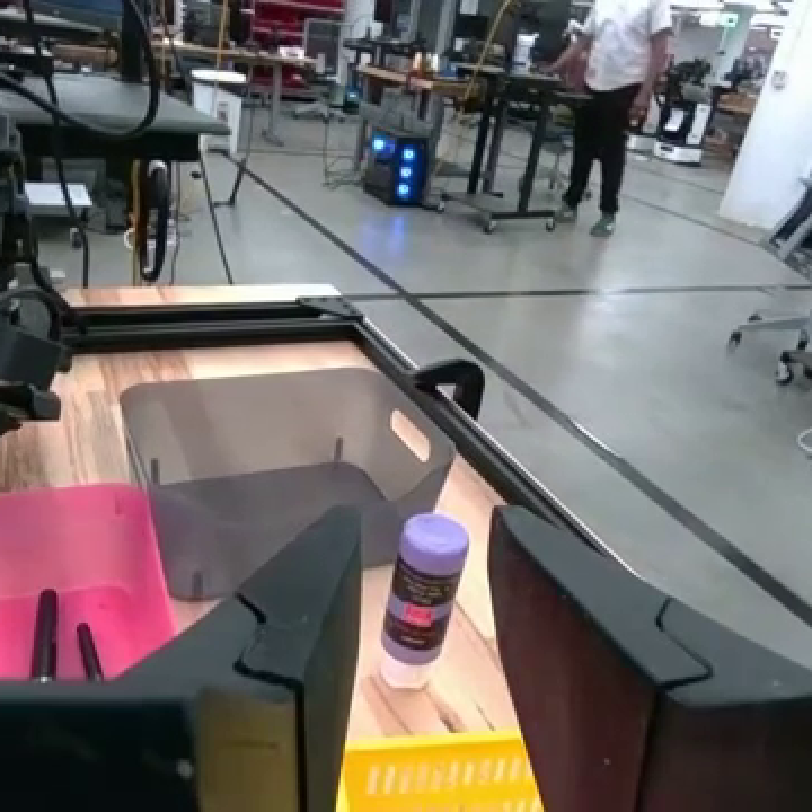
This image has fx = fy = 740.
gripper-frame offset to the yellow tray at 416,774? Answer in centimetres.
Right: 1.3 cm, then down: 19.5 cm, then forward: 13.7 cm.
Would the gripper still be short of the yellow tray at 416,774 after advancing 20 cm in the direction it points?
No.
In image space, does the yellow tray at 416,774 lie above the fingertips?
No.
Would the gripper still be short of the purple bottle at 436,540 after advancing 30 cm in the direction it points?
No.
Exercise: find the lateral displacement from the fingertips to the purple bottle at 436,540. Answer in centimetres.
Right: 2.7 cm.
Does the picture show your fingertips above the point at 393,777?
Yes.
